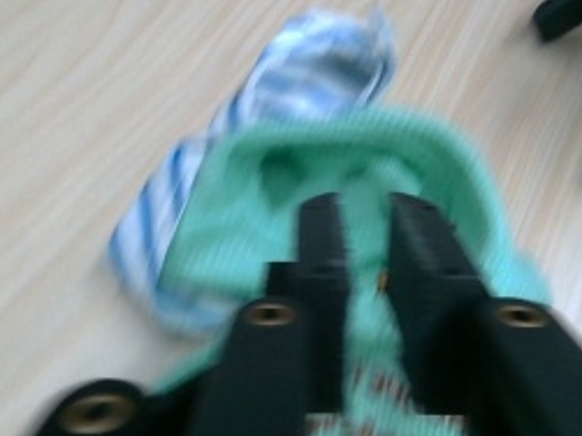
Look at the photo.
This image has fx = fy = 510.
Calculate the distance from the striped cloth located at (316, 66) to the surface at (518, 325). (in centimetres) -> It's about 19.1 cm.
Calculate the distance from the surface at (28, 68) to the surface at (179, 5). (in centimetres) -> It's about 8.2 cm.
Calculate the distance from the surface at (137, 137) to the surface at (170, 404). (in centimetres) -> It's about 17.9 cm.
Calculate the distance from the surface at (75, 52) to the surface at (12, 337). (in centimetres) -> It's about 13.9 cm.
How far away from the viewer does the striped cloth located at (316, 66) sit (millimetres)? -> About 237 mm from the camera.
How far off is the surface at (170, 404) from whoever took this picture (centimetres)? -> Maybe 6.3 cm.
